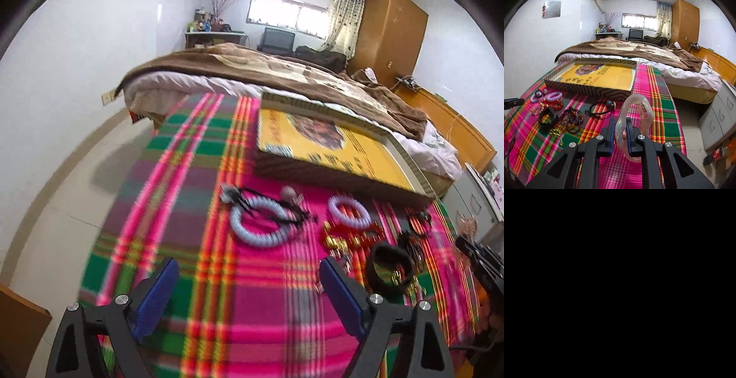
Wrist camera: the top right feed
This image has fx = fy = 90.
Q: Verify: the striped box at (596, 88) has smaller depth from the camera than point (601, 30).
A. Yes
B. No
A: A.
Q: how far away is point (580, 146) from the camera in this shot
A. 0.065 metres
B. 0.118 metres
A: A.
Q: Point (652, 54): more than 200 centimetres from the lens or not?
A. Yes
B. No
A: B.
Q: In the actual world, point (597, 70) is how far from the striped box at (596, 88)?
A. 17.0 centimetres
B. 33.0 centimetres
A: A.
